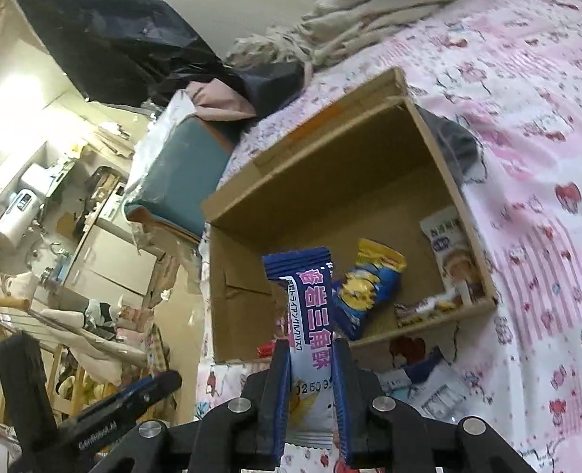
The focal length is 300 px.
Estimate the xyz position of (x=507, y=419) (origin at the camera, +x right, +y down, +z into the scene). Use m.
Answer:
(0.165, 0.135, 0.148)

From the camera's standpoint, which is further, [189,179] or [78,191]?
[78,191]

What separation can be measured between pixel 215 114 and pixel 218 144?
4.61 inches

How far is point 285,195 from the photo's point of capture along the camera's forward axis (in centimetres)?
34.1

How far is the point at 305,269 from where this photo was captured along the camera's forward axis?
12.4 centimetres

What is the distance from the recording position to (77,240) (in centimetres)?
239.9

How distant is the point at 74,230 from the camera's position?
2483 mm

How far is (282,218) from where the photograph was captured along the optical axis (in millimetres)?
383

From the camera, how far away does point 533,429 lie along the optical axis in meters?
0.13

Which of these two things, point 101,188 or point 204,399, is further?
point 101,188

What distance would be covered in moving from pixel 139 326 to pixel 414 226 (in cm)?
240.7

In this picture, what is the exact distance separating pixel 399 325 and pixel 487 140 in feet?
0.81

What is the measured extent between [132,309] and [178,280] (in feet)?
1.68

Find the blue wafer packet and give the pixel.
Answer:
(307, 300)

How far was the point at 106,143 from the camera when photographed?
8.760ft

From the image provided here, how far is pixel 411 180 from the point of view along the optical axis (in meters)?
0.31

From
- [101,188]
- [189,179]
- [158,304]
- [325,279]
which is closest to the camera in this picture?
[325,279]

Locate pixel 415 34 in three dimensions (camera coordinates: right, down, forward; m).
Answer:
(0.303, -0.536, 0.587)
